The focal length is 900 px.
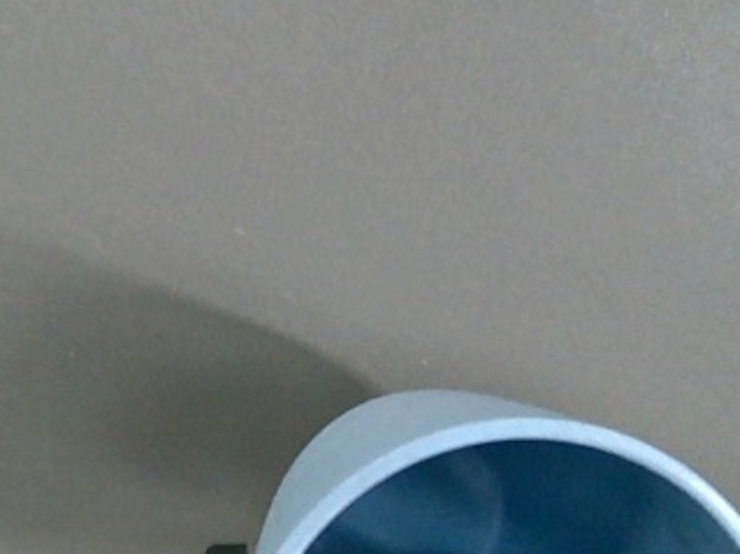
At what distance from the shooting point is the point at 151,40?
0.21 m

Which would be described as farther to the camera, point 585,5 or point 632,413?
point 632,413

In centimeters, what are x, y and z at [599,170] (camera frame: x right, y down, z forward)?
(5.9, -2.7, 23.6)

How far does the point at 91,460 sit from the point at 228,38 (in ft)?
0.38

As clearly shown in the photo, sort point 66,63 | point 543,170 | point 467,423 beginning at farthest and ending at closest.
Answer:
point 543,170, point 66,63, point 467,423

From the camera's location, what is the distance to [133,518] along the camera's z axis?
242 millimetres

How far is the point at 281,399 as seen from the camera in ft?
0.79

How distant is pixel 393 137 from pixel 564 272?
0.192ft

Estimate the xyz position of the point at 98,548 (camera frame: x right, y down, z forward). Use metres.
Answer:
(-0.075, 0.075, 0.243)

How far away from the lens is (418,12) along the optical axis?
0.22 meters

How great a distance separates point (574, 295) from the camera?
243mm

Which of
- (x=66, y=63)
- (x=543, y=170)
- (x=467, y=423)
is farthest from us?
(x=543, y=170)

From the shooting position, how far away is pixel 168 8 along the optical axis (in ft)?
0.70

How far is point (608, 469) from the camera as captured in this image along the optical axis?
17.7 centimetres

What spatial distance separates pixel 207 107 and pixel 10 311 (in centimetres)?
7.2

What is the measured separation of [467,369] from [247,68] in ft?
0.32

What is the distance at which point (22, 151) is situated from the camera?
21.6 centimetres

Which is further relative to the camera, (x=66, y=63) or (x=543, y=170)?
(x=543, y=170)

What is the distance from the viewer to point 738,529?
0.443 ft

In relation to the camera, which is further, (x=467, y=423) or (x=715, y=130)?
(x=715, y=130)

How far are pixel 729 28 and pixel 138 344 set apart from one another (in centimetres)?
17.1

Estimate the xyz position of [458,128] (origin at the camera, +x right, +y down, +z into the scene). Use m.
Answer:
(0.022, -0.037, 0.229)

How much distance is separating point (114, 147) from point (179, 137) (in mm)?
16
